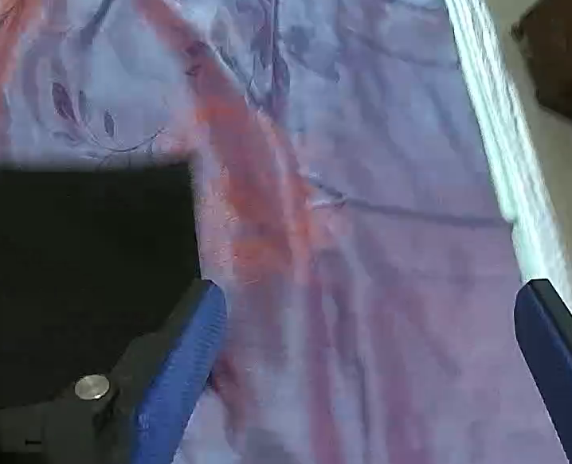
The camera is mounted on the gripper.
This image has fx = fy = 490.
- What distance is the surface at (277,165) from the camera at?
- 32.0 centimetres
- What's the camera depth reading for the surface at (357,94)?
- 37.7 centimetres
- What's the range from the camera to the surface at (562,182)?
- 127.6 centimetres
